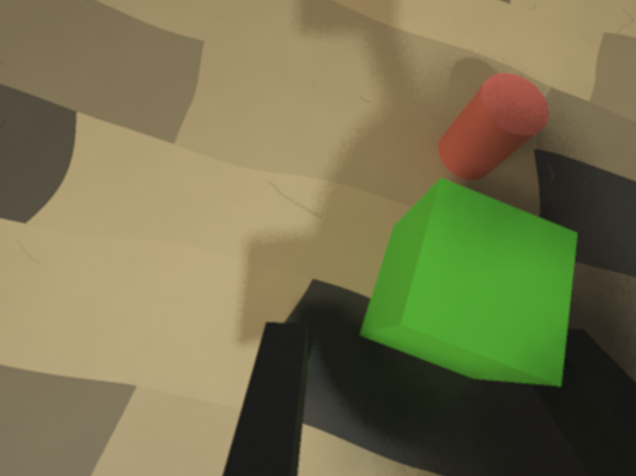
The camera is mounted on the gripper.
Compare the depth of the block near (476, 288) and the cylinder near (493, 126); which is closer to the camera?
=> the block
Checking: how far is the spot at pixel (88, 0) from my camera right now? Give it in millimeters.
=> 166 mm
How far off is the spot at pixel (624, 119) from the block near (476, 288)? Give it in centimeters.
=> 16.0 cm
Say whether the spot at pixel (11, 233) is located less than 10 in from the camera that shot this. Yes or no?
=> yes
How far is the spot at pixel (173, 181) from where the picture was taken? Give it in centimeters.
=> 14.7 cm
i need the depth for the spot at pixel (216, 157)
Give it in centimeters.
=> 15.2 cm
